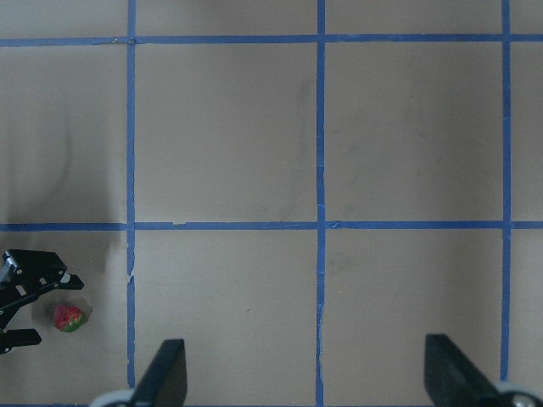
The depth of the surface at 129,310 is 505 millimeters.
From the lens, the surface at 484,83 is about 497 millimeters away.
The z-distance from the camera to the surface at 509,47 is 496 millimeters.
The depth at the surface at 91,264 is 504 millimeters.
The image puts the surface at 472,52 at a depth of 496 millimeters.
